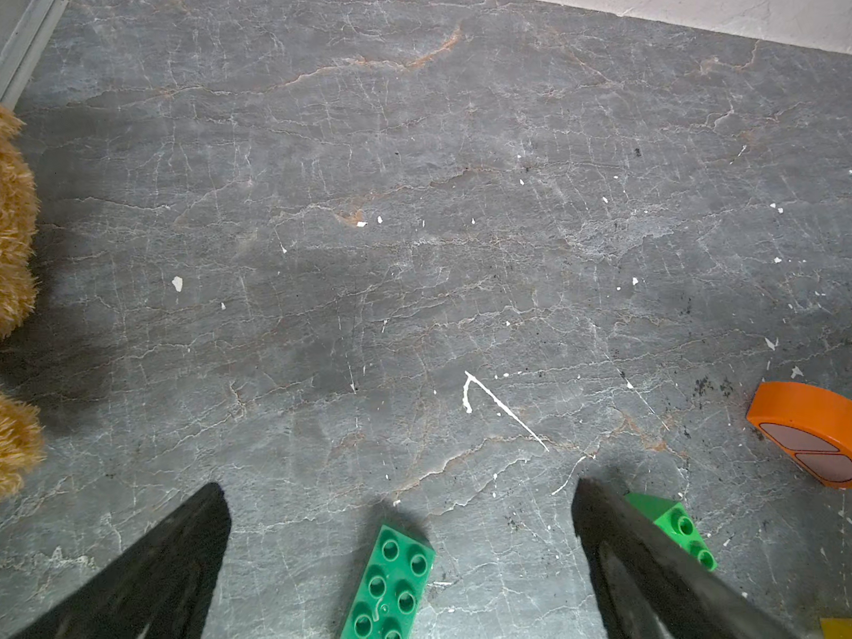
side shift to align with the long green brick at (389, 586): Left: 0.7 centimetres.
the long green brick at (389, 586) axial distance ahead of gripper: 4.0 centimetres.
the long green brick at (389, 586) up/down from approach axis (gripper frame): Down: 11.4 centimetres.
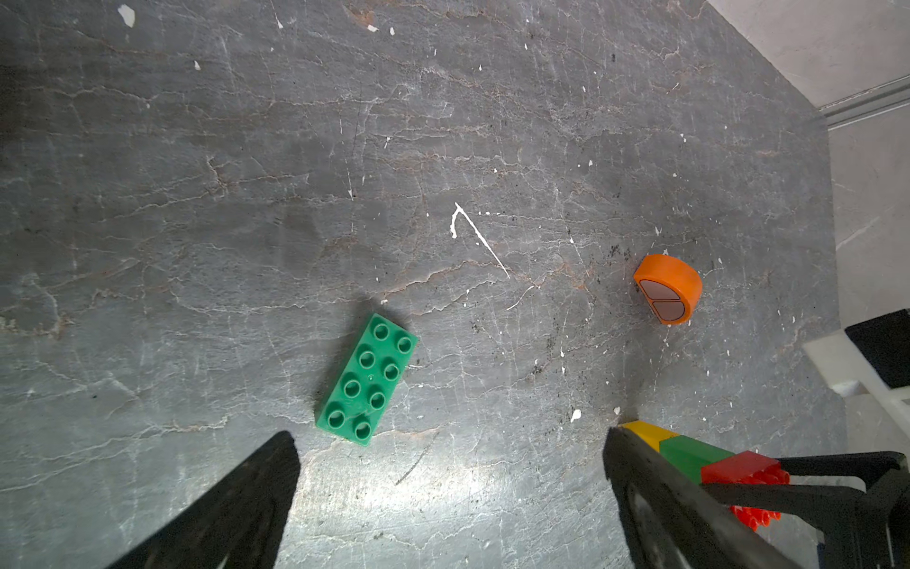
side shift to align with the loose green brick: Left: 5.0 centimetres.
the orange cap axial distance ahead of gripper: 19.9 centimetres.
